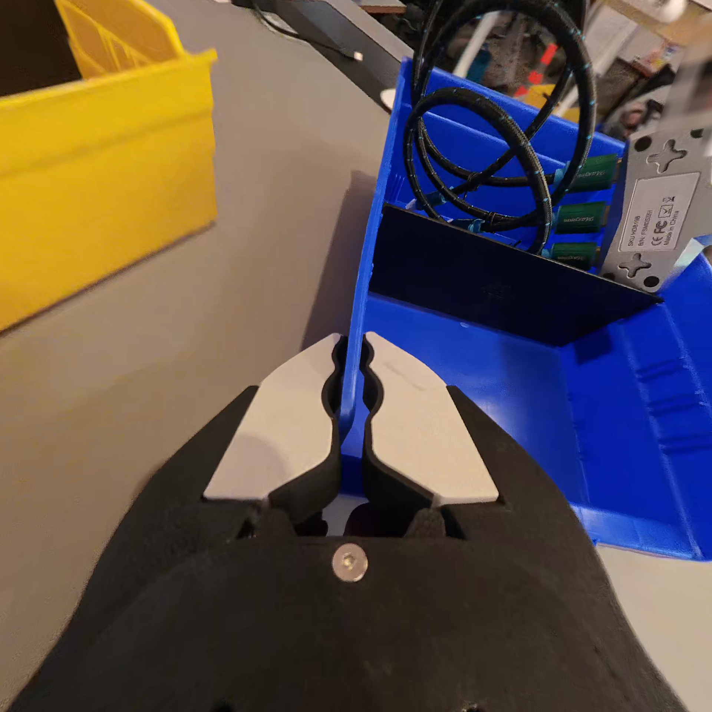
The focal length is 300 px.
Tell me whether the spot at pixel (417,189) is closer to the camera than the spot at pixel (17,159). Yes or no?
no

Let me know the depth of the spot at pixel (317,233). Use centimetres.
roughly 26.3 cm

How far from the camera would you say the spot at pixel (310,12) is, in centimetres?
roughly 46.8 cm

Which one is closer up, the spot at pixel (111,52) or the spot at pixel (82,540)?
the spot at pixel (82,540)

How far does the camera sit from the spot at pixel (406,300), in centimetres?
roughly 23.8 cm

